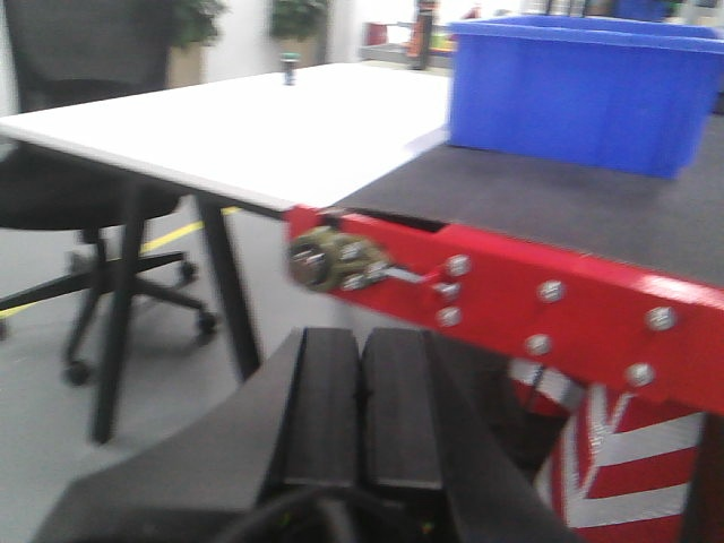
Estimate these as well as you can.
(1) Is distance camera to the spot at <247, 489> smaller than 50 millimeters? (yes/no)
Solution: no
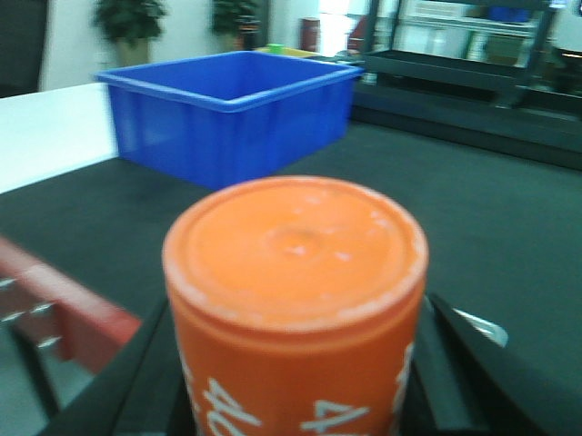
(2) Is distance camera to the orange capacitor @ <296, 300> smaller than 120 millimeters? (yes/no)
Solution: yes
